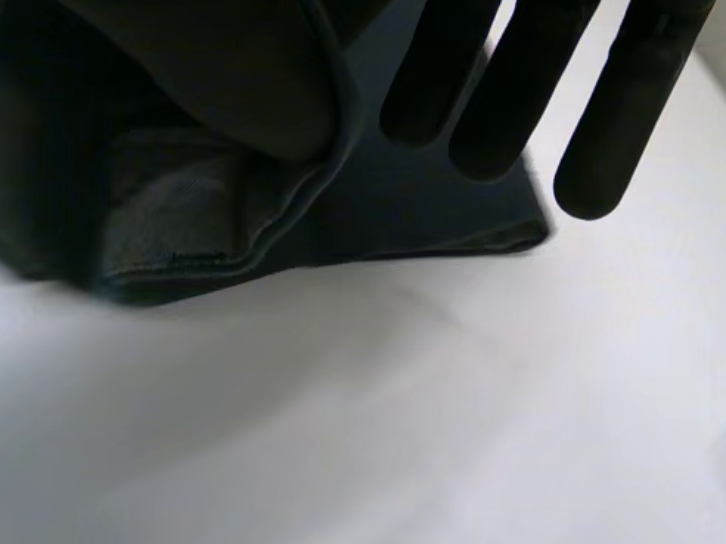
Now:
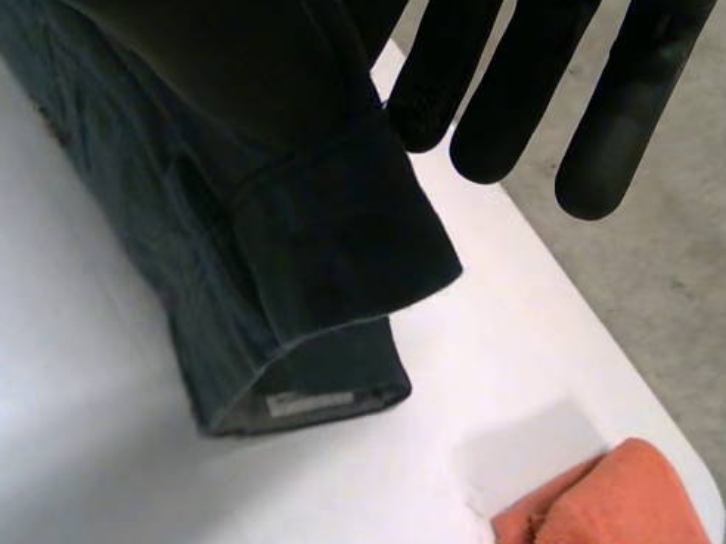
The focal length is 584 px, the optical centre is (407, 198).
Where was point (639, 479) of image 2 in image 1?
out of view
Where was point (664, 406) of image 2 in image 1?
out of view
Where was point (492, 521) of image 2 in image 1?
out of view
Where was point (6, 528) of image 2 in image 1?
[184, 506]
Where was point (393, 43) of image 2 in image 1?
out of view
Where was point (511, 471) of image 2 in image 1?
out of view
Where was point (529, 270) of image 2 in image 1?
out of view
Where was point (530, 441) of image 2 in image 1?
out of view
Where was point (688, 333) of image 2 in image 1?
out of view
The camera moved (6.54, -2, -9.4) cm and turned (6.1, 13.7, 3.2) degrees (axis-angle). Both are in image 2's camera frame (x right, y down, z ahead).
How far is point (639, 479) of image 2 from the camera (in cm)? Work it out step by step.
Match in image 1: out of view, so can't triangulate
Depth by eye: about 46.4 cm
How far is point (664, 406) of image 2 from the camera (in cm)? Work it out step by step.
Match in image 1: out of view, so can't triangulate
Depth by eye: about 72.0 cm
